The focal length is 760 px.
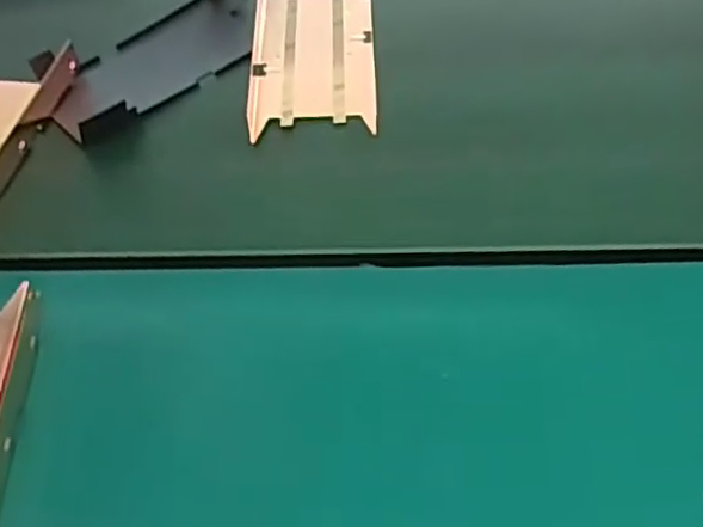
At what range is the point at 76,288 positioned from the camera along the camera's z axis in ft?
1.575

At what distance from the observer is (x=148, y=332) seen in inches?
20.17

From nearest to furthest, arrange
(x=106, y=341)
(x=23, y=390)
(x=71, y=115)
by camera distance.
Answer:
(x=23, y=390) → (x=106, y=341) → (x=71, y=115)

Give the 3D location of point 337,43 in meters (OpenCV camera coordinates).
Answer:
(-0.010, -0.160, 0.552)

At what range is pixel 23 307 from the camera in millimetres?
397

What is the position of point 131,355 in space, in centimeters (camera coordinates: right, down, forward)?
(-14.2, 6.0, 49.4)

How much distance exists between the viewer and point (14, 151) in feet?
1.594

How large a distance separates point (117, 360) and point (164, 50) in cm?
24.0

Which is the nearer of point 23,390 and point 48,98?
point 23,390

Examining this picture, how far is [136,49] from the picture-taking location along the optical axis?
0.570 metres

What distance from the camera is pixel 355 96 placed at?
0.518m

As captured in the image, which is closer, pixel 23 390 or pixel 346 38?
pixel 23 390

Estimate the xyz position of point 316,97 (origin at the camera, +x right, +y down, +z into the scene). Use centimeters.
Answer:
(-2.4, -11.3, 51.9)

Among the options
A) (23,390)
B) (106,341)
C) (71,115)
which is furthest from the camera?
(71,115)

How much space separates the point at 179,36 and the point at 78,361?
0.265 m

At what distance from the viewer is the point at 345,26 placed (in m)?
0.562

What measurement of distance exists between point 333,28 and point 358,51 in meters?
0.033

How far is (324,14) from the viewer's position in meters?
0.567

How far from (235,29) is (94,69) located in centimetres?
11.0

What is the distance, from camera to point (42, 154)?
19.96 inches

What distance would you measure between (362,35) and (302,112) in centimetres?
8.7

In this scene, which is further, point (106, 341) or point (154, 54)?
point (154, 54)

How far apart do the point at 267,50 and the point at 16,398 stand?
0.300 m
